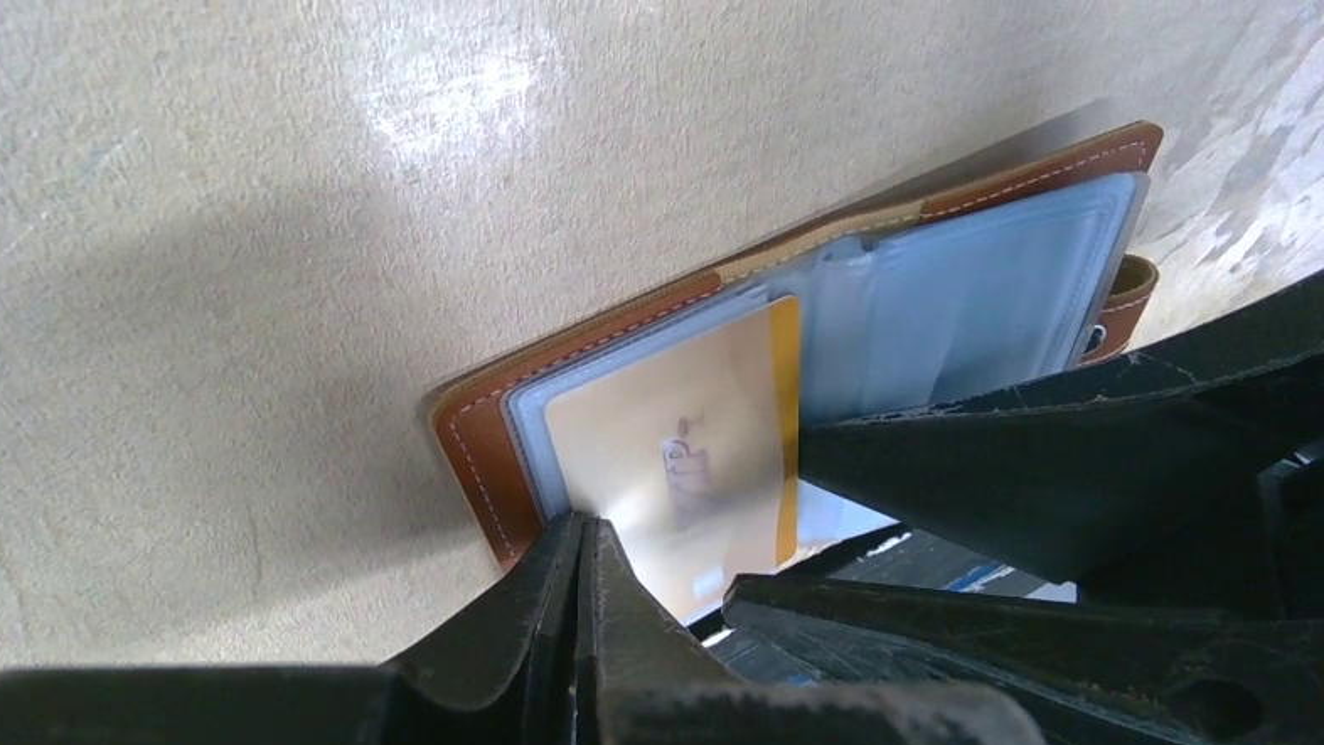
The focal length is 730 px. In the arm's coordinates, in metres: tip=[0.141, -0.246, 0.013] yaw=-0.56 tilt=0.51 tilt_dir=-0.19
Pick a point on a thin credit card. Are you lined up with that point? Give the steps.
Thin credit card: pixel (671, 430)
Spot straight below the gripper: (565, 503)
Offset right in the image ≈ 0.020 m
Offset up in the image ≈ 0.019 m
Image right, in the arm's axes = (cos(yaw), sin(yaw)) = (cos(-0.56), sin(-0.56)) = (0.847, -0.531)
Image up, in the arm's axes = (-sin(yaw), cos(yaw)) = (0.531, 0.847)
Move = offset right * image right + offset up * image up = 0.020 * (0.847, -0.531) + 0.019 * (0.531, 0.847) = (0.027, 0.005) m
Target = tip + move = (0.141, -0.246) + (0.027, 0.005) = (0.168, -0.241) m
Length of the move = sqrt(0.027^2 + 0.005^2) = 0.027 m
Lined up (within 0.02 m)? 0.027 >= 0.02, so no
